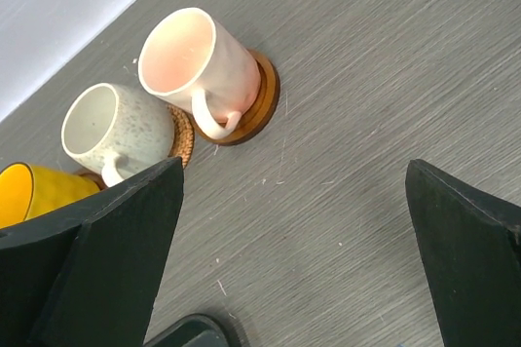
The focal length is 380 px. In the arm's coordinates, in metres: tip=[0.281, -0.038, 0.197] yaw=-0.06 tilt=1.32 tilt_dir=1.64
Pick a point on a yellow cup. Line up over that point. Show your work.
Yellow cup: at (29, 182)
Where the gripper would land: (400, 228)
Gap right in the image ~ -0.373 m
Gap up in the image ~ 0.060 m
Image right, in the arm's axes = (cos(yaw), sin(yaw)) = (cos(-0.06), sin(-0.06)) = (0.998, -0.060)
Image up, in the arm's axes = (-sin(yaw), cos(yaw)) = (0.060, 0.998)
Move = gap right * image right + gap up * image up = -0.373 * (0.998, -0.060) + 0.060 * (0.060, 0.998) = (-0.369, 0.082) m
New position = tip + move = (0.281, -0.038) + (-0.369, 0.082) = (-0.088, 0.044) m
Distance to move = sqrt((-0.369)**2 + 0.082**2) = 0.378 m
Lined up before moving (within 0.02 m)? 0.378 >= 0.02, so no
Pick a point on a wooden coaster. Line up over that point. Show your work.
Wooden coaster: at (257, 117)
Where the gripper would land: (400, 228)
Gap right in the image ~ -0.126 m
Gap up in the image ~ 0.114 m
Image right, in the arm's axes = (cos(yaw), sin(yaw)) = (cos(-0.06), sin(-0.06)) = (0.998, -0.060)
Image up, in the arm's axes = (-sin(yaw), cos(yaw)) = (0.060, 0.998)
Move = gap right * image right + gap up * image up = -0.126 * (0.998, -0.060) + 0.114 * (0.060, 0.998) = (-0.119, 0.121) m
New position = tip + move = (0.281, -0.038) + (-0.119, 0.121) = (0.162, 0.083) m
Distance to move = sqrt((-0.119)**2 + 0.121**2) = 0.170 m
Lined up before moving (within 0.02 m)? 0.170 >= 0.02, so no
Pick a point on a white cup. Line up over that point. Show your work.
White cup: at (190, 56)
Where the gripper would land: (400, 228)
Gap right in the image ~ -0.170 m
Gap up in the image ~ 0.165 m
Image right, in the arm's axes = (cos(yaw), sin(yaw)) = (cos(-0.06), sin(-0.06)) = (0.998, -0.060)
Image up, in the arm's axes = (-sin(yaw), cos(yaw)) = (0.060, 0.998)
Move = gap right * image right + gap up * image up = -0.170 * (0.998, -0.060) + 0.165 * (0.060, 0.998) = (-0.160, 0.175) m
New position = tip + move = (0.281, -0.038) + (-0.160, 0.175) = (0.121, 0.137) m
Distance to move = sqrt((-0.160)**2 + 0.175**2) = 0.237 m
Lined up before moving (within 0.02 m)? 0.237 >= 0.02, so no
